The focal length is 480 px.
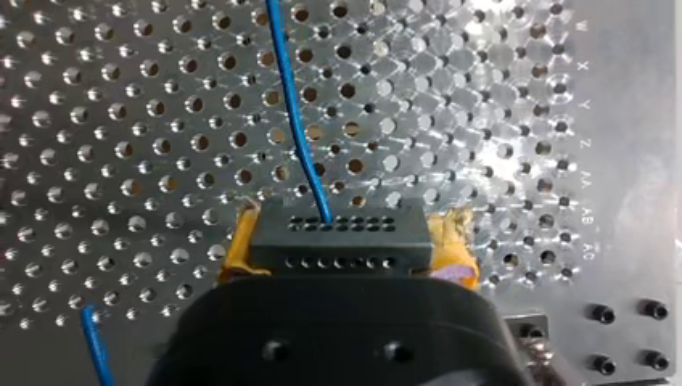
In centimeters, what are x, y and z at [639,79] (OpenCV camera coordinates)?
(15.9, -6.3, 25.6)

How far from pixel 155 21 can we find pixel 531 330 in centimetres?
25.8

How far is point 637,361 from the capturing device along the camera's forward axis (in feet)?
0.911

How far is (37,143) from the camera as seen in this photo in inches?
10.04

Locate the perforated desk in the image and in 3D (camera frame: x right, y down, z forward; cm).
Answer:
[121, 121], at (-11.4, -4.1, 25.4)

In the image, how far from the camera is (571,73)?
0.255 m

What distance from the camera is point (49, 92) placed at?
251mm

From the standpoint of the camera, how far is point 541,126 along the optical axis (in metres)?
0.258

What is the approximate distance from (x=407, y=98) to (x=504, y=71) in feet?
0.172

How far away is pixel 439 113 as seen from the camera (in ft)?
0.841

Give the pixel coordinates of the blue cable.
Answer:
[295, 121]

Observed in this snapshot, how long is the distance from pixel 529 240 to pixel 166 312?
20.6 cm

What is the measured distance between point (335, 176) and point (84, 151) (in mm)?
134

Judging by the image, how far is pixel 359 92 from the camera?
0.254 m

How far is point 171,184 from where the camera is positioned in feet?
0.853

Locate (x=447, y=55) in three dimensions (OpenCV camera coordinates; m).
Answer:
(0.057, -0.075, 0.252)
